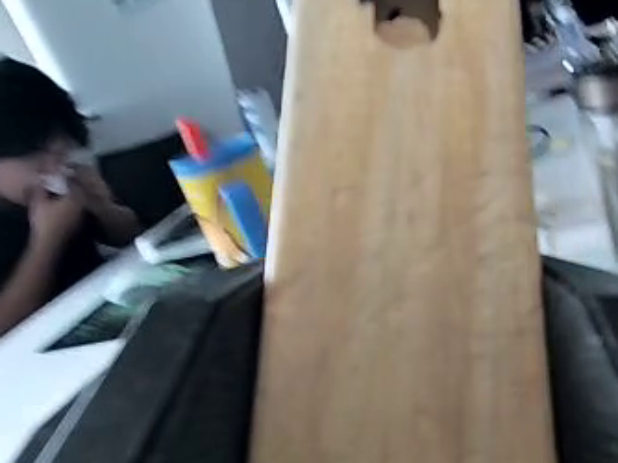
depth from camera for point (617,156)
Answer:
447 mm
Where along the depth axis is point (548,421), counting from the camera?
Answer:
68 mm
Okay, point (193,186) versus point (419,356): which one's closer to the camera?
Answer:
point (419,356)
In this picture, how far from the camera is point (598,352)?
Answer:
60 mm
